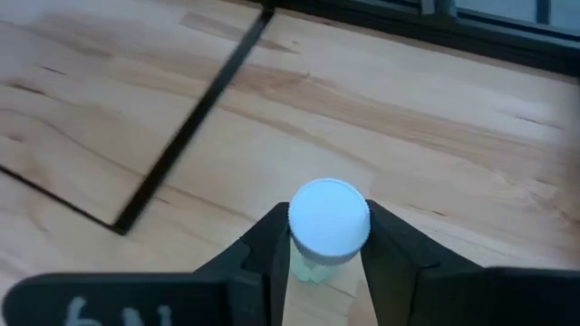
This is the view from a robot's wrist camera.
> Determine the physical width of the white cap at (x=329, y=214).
0.025 m
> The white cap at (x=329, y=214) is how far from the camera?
0.089 m
